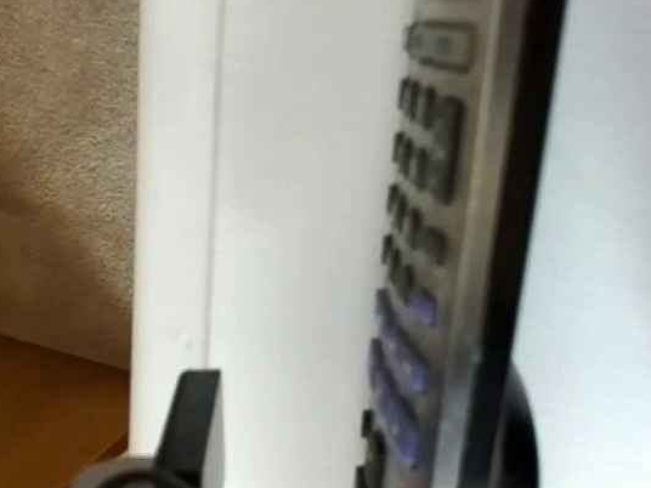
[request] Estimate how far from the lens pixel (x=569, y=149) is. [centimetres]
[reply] Approx. 15.9cm
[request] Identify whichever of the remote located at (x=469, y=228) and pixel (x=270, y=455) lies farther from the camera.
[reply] Pixel (x=270, y=455)
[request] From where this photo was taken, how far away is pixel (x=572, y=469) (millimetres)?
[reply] Approx. 172mm
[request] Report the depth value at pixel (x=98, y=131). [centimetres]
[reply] Approx. 92.4cm
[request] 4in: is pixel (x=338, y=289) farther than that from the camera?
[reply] Yep
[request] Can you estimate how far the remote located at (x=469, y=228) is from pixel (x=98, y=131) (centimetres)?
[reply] Approx. 84.8cm
